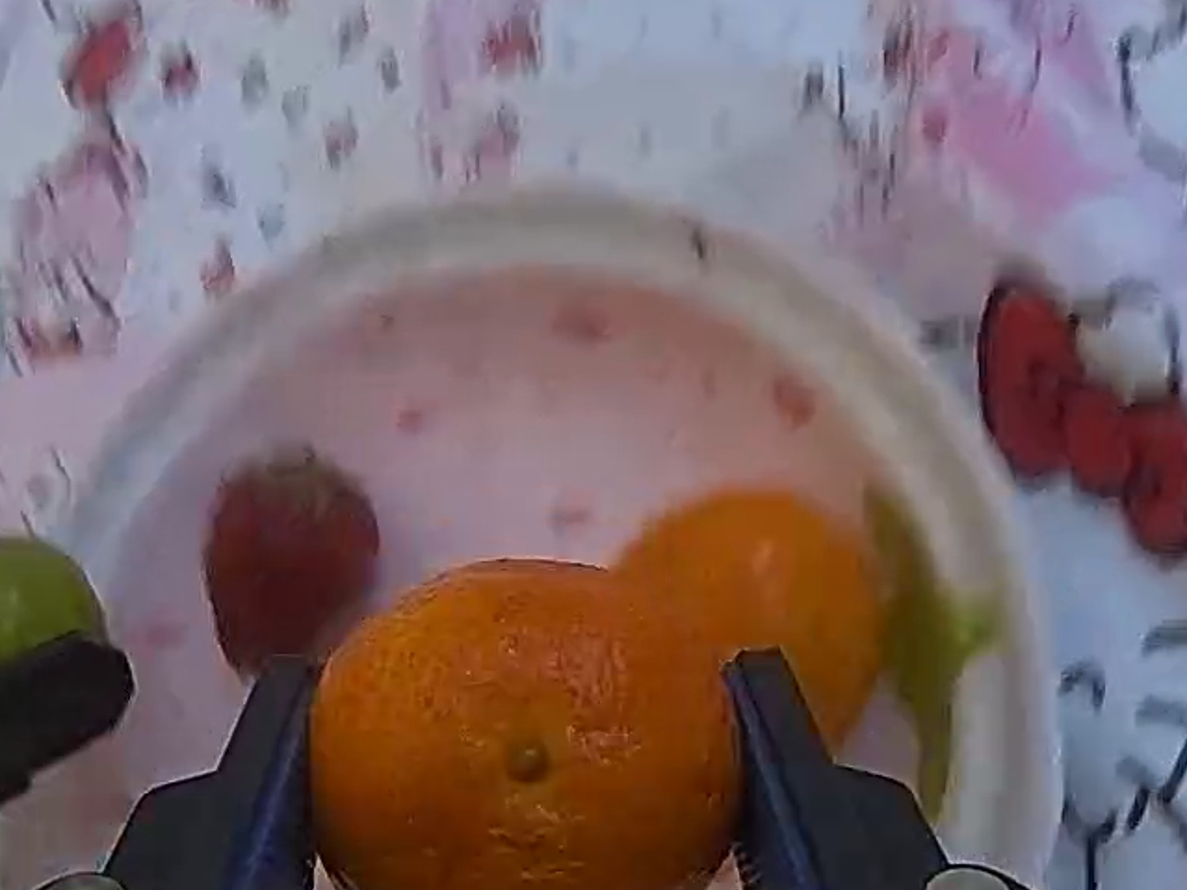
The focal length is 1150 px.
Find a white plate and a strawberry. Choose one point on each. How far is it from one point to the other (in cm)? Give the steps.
White plate: at (524, 370), depth ≈ 21.6 cm
Strawberry: at (296, 537), depth ≈ 20.2 cm
Gap in the image plane ≈ 5.1 cm
Depth gap = 21.6 - 20.2 = 1.4 cm
Distance = sqrt(gap in the image plane^2 + depth gap^2) = sqrt(5.1^2 + 1.4^2) = 5.3 cm
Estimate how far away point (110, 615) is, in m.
0.229
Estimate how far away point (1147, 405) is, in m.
0.146
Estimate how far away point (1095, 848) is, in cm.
14.1
